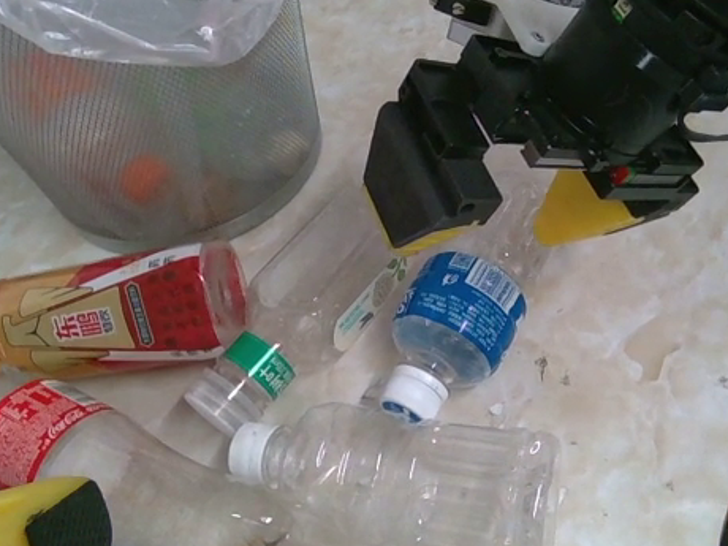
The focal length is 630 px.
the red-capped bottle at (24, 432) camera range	0.31 meters
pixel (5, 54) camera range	0.32 meters
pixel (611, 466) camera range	0.31 meters
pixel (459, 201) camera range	0.23 meters
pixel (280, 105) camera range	0.42 meters
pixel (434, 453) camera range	0.30 meters
